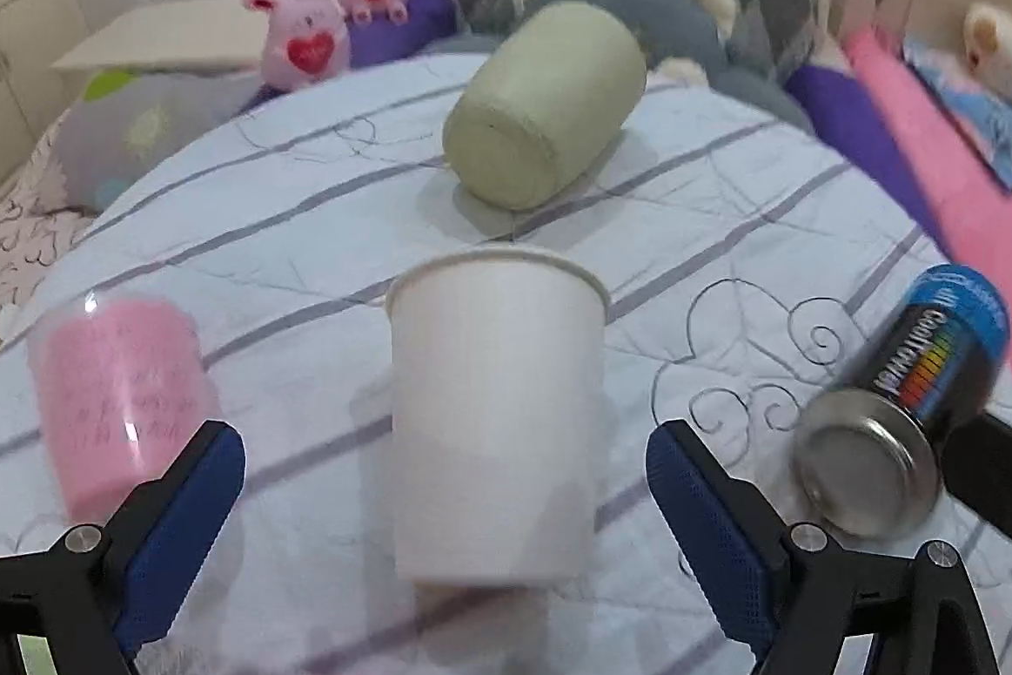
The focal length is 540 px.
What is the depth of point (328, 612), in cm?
14.2
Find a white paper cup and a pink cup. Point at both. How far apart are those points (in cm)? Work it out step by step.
White paper cup: pixel (494, 330), depth ≈ 13.7 cm
Pink cup: pixel (122, 386), depth ≈ 14.2 cm
Difference in the image plane ≈ 11.4 cm
Depth difference = 14.2 − 13.7 = 0.5 cm
Distance = √(difference in the image plane² + depth difference²) = √(11.4² + 0.5²) = 11.4 cm
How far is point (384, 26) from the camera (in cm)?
74.1
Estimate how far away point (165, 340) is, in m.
0.16
